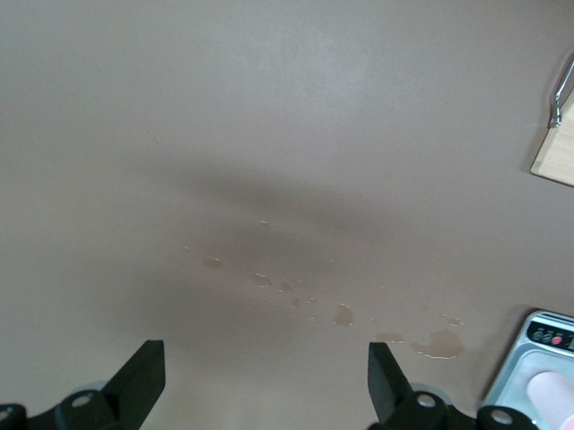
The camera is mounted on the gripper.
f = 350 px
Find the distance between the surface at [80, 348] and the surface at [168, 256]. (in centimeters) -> 22 cm
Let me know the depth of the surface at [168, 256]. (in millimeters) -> 501 mm
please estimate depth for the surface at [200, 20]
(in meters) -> 0.42 m
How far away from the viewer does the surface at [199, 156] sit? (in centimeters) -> 46 cm
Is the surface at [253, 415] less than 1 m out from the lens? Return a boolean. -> true
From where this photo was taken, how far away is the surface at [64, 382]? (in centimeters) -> 57 cm
